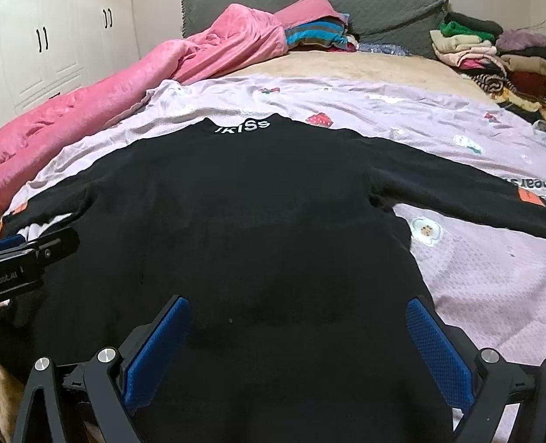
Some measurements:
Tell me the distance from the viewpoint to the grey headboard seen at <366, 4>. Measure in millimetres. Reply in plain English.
From the lens, the grey headboard seen at <366, 4> is about 1396 millimetres away.
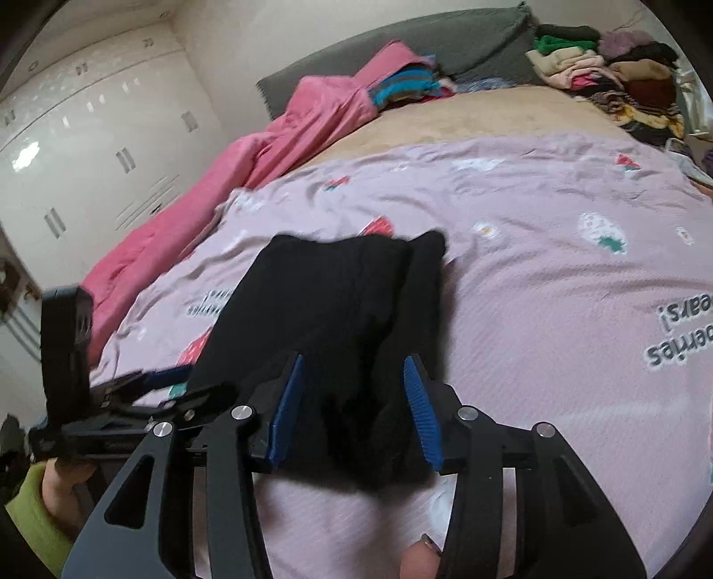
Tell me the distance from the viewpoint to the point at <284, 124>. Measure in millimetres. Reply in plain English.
From the lens, the point at <284, 124> is about 1200 millimetres away.
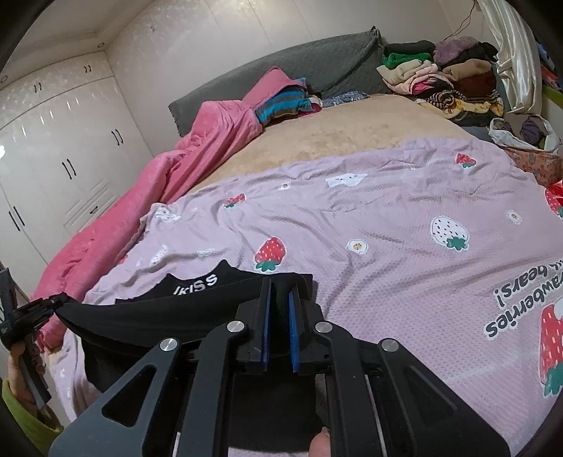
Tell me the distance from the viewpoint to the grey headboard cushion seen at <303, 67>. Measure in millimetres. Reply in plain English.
From the lens, the grey headboard cushion seen at <303, 67> is about 1432 millimetres away.
